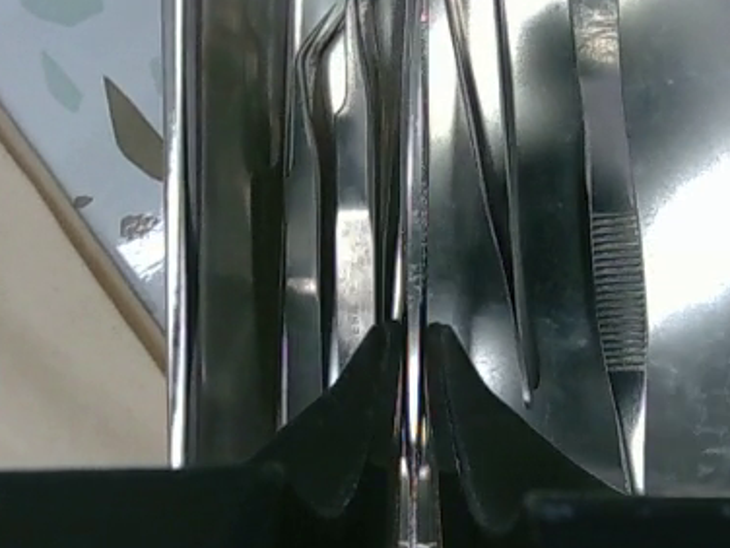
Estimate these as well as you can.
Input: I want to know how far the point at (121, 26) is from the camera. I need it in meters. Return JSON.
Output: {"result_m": 0.182}
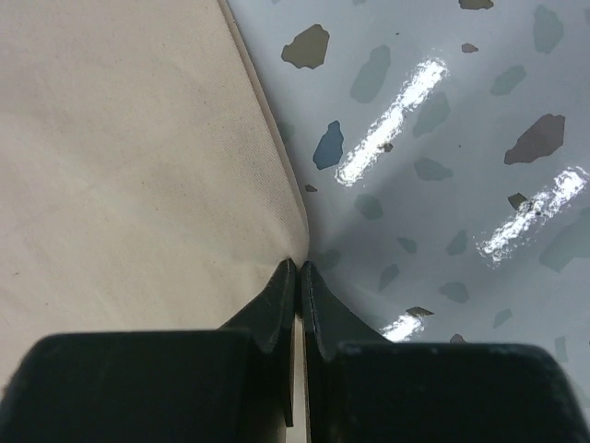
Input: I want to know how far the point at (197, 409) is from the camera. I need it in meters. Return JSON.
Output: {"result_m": 0.030}
